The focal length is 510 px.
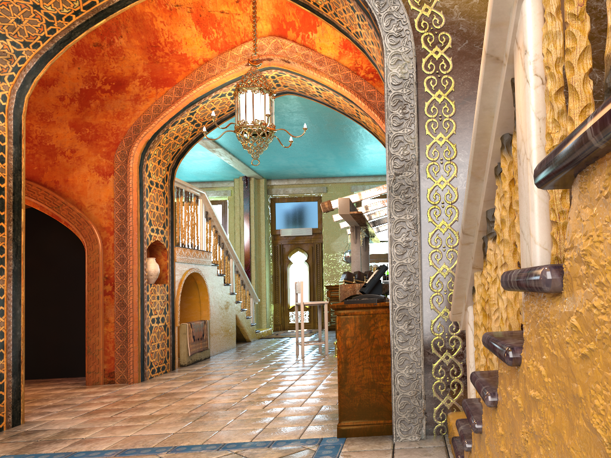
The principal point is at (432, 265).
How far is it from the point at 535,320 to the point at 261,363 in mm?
7918

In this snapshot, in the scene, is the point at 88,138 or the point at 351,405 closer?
the point at 351,405

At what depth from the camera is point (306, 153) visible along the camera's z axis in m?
12.2

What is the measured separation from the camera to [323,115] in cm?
959

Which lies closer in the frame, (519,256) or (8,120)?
(519,256)

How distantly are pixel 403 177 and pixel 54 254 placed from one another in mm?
6742

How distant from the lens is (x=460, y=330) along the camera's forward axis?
155 inches

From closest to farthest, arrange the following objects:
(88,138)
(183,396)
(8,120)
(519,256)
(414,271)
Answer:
(519,256)
(414,271)
(8,120)
(183,396)
(88,138)

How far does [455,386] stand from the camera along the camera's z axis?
392 centimetres

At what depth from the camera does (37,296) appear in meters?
7.72

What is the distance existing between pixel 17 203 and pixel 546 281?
5.79 m

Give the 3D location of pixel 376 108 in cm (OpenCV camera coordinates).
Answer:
(-76, -222, 720)

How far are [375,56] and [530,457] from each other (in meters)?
4.47

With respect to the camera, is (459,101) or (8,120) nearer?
(459,101)

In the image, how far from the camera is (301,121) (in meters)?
9.84

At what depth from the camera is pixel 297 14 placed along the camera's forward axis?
6884 mm

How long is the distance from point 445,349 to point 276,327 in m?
11.9

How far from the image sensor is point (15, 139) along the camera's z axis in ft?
16.0

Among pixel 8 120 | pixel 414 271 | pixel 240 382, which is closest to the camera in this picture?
pixel 414 271

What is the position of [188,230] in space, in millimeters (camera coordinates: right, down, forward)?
(-4224, -614, 8930)

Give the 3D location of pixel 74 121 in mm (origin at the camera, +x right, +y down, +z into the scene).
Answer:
(-4930, -1998, 7045)

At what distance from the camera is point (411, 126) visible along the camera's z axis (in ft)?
12.8

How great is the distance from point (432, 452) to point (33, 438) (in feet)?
11.5
